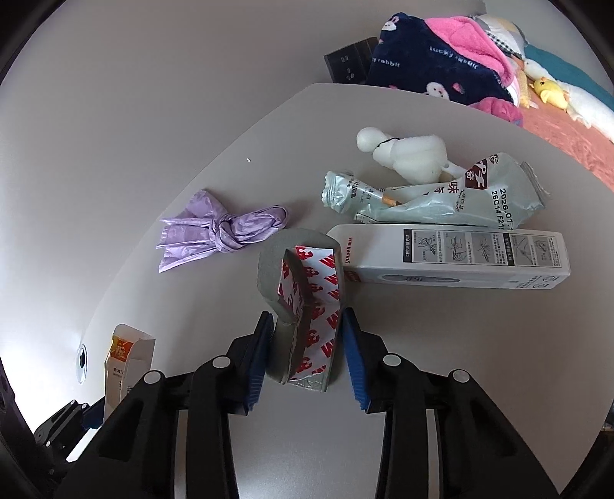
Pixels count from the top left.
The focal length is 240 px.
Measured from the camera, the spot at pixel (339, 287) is ten centimetres away.
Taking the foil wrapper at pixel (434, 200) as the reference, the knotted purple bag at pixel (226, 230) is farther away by seven centimetres.
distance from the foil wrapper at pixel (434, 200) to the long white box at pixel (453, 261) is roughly three centimetres
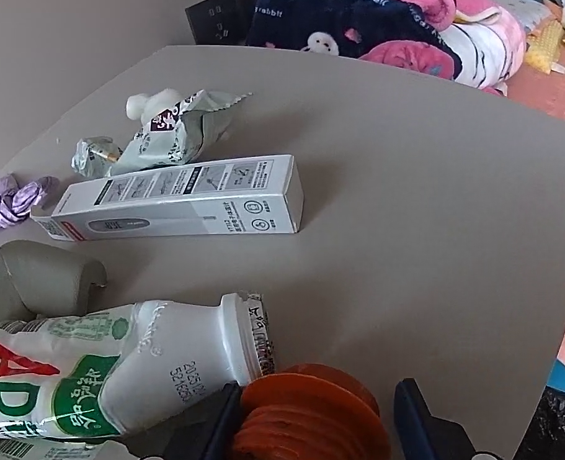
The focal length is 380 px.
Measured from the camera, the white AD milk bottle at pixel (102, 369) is ten centimetres away.
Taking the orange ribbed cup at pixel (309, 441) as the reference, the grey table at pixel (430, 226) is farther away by eight centimetres.
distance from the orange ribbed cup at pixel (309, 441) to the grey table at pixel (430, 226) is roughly twelve centimetres
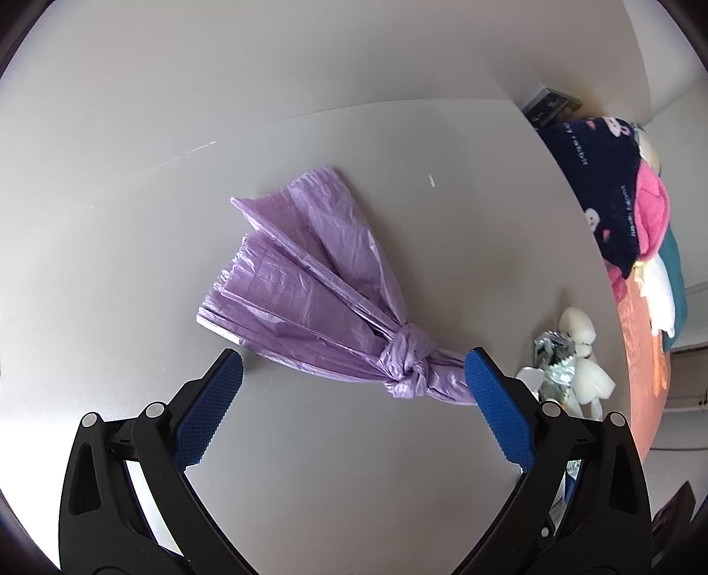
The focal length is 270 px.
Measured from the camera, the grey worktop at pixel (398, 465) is twelve centimetres away.
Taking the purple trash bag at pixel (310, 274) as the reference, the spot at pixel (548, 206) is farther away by eight centimetres.
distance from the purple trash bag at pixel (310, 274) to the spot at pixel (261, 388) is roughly six centimetres
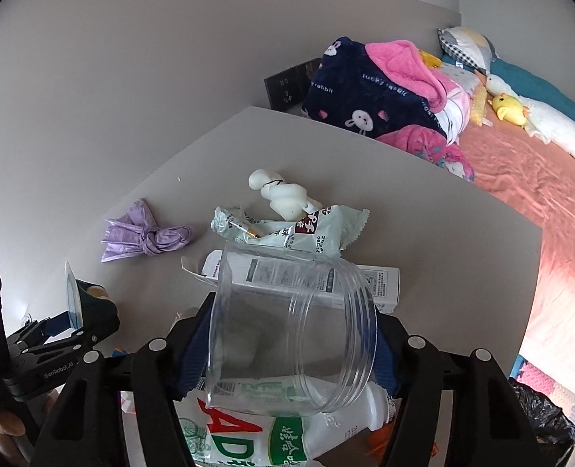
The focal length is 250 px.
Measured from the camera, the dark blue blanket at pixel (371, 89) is thirty-five centimetres away.
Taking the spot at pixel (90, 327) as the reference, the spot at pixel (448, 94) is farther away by thirty-five centimetres.
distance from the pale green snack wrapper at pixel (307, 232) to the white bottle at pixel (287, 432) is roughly twelve centimetres
